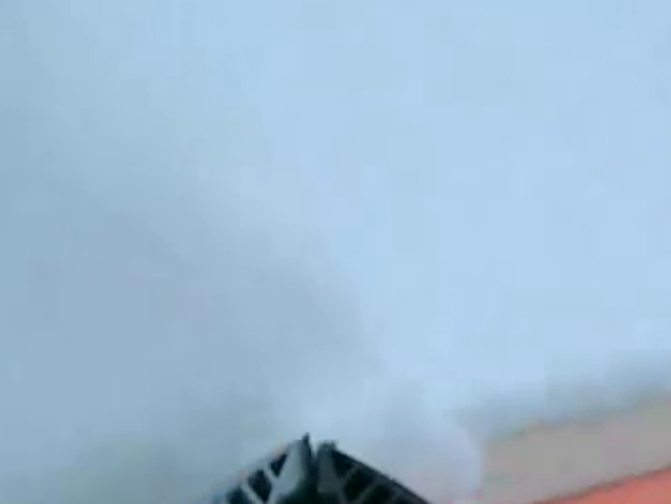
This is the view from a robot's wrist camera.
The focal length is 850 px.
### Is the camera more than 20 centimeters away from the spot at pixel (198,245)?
no

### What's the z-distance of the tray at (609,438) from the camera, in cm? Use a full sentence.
In camera coordinates, the tray at (609,438) has a depth of 15.0 centimeters.

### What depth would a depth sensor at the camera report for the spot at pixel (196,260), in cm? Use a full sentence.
The range from the camera to the spot at pixel (196,260) is 14.6 centimeters.

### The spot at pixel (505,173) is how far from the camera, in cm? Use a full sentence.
The camera sees the spot at pixel (505,173) at a depth of 15.6 centimeters.

